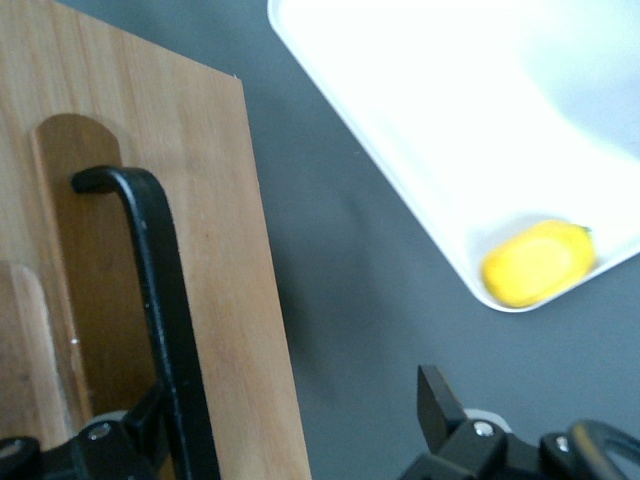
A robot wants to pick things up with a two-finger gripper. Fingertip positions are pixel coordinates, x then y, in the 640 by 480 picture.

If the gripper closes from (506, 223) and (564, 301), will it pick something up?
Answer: Yes

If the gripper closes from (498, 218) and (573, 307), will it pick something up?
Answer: Yes

